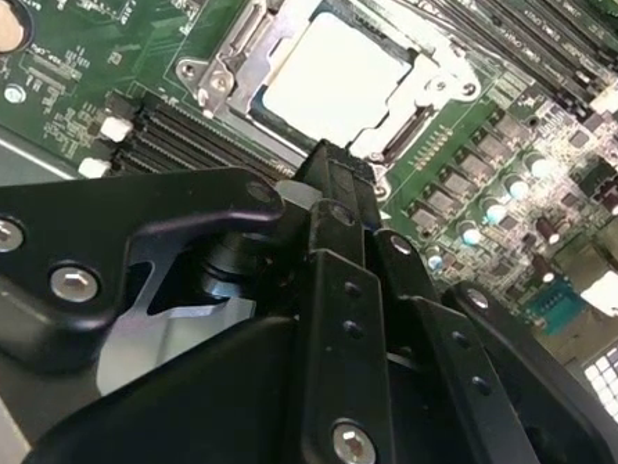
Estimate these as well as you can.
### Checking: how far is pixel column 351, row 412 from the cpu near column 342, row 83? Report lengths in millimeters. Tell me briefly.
~157 mm

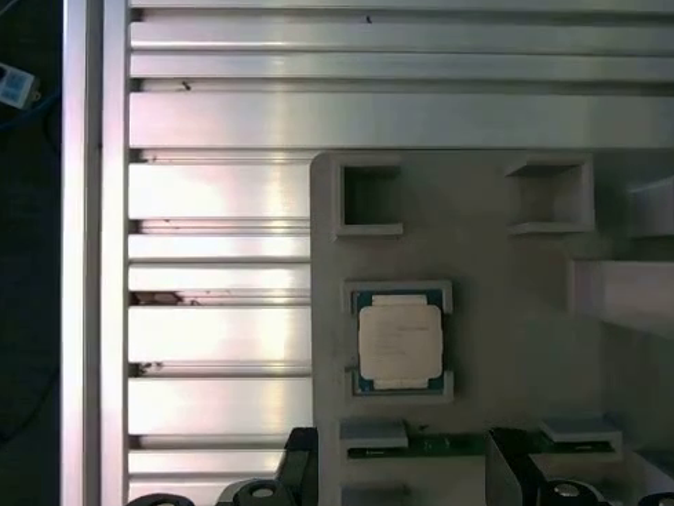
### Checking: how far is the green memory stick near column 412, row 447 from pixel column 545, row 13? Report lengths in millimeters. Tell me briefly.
~251 mm

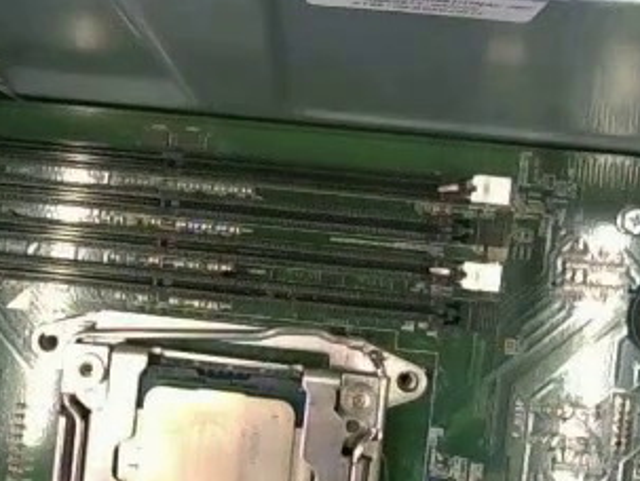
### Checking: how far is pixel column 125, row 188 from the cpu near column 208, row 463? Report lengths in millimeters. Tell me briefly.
~74 mm

